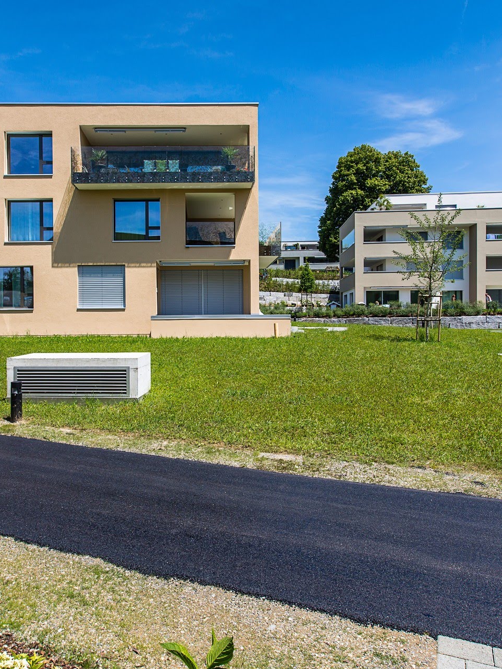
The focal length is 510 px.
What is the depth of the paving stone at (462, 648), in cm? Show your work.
Endpoints: (437, 643), (493, 656)
Physical size ≈ 30.8 cm
Apparent size = sqrt((493 - 437)^2 + (656 - 643)^2) = 57 px
Depth = focal length * physical size / apparent size = 510 * 30.8 / 57 = 275.6 cm
